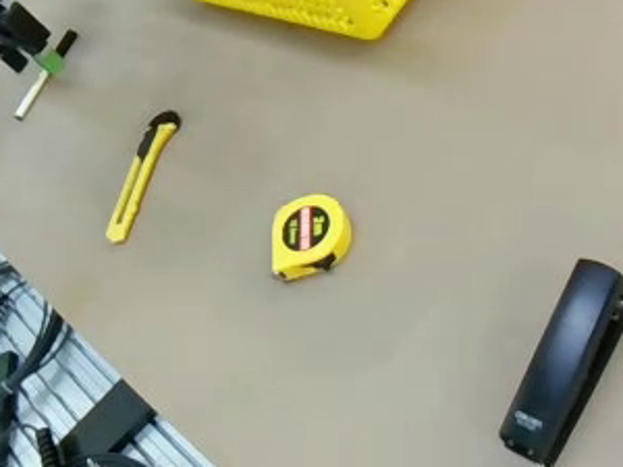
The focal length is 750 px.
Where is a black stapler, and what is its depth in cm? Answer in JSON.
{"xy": [592, 310], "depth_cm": 39.0}
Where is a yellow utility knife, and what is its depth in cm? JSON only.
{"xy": [165, 125], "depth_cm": 70.7}
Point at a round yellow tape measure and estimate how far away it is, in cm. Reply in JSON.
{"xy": [312, 227], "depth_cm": 54.9}
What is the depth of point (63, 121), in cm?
82.1
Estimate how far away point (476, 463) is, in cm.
43.0
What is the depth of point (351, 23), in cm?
61.0
